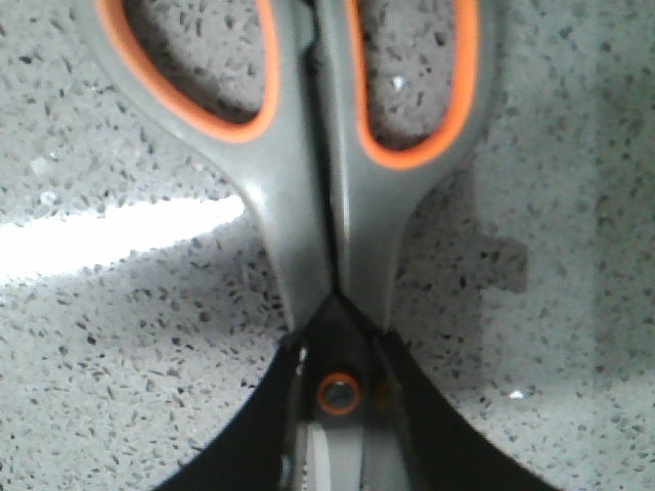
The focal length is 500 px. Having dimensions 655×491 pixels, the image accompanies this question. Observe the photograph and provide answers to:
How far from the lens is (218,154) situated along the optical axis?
0.099m

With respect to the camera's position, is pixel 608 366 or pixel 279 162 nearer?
pixel 279 162

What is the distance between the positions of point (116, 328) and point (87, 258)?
0.018 meters

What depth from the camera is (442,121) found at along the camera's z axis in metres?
0.105

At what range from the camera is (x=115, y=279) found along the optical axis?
116 mm

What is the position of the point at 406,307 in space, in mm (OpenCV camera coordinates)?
(18, 17, 120)

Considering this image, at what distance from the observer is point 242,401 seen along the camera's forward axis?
126 millimetres

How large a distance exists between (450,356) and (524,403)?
0.024 metres

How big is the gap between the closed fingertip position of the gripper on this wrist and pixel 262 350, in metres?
0.018

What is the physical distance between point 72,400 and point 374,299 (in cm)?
7.9

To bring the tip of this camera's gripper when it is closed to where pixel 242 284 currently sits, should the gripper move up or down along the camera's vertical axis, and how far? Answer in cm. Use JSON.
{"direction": "up", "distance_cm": 2.0}

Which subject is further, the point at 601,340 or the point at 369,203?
the point at 601,340

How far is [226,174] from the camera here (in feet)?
0.330

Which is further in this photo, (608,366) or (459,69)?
(608,366)

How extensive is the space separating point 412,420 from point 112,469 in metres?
0.091

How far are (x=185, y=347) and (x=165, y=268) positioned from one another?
20 mm

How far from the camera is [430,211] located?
11.4cm

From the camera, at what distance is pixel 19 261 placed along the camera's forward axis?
0.114 m

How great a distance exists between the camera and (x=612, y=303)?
0.121 m

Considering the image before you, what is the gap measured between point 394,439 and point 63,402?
3.51 inches

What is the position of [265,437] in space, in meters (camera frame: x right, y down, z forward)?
(-0.010, 0.030, 0.075)

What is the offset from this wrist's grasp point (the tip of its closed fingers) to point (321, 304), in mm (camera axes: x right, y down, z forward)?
(-3, -17, -9)

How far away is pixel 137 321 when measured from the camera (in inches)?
4.68

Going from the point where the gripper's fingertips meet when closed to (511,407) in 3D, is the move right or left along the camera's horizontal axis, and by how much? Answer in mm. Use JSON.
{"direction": "right", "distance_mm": 45}

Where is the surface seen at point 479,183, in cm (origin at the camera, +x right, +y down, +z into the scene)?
(3.3, -1.1, 11.3)
